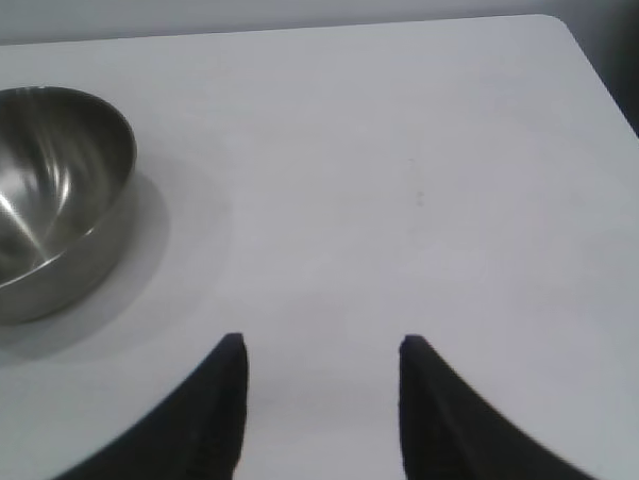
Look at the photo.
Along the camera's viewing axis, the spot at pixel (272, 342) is 37.5 cm out.
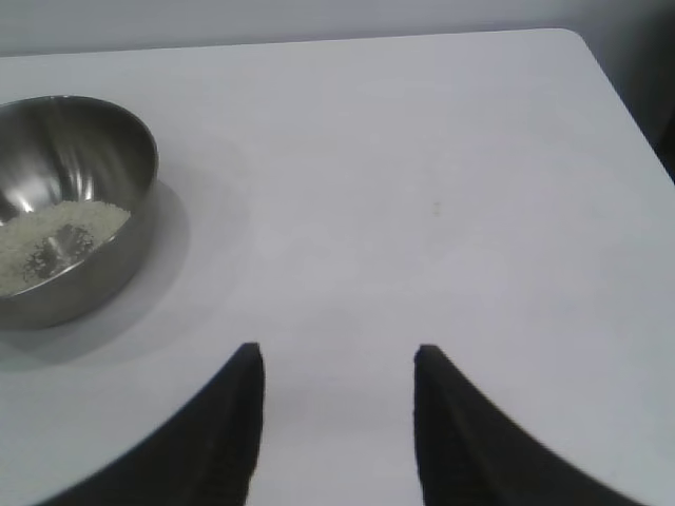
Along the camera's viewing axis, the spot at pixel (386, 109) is 55.1 cm out.
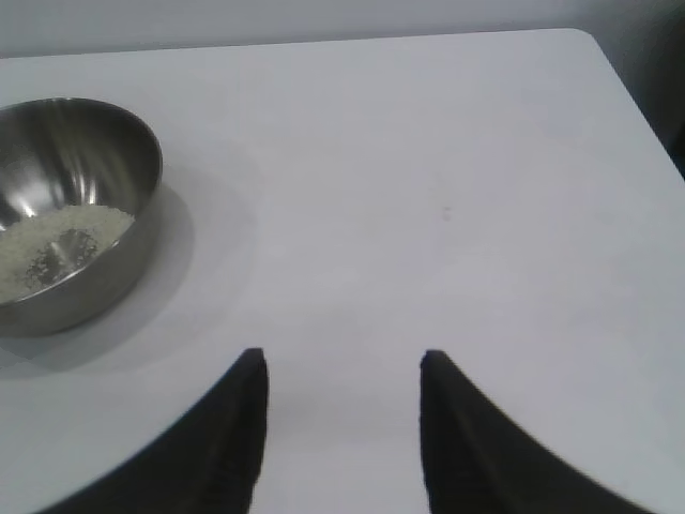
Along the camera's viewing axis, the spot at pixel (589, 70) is 56.9 cm out.
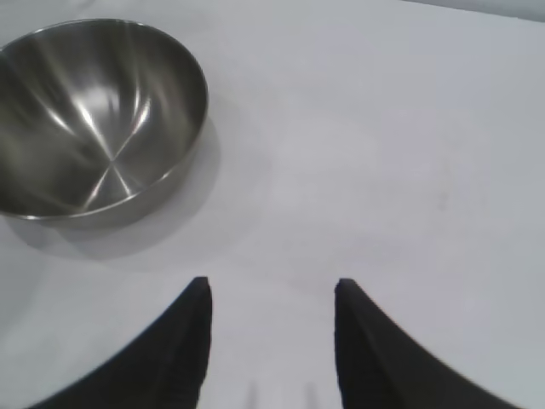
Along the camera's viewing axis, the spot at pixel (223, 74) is 49.5 cm out.
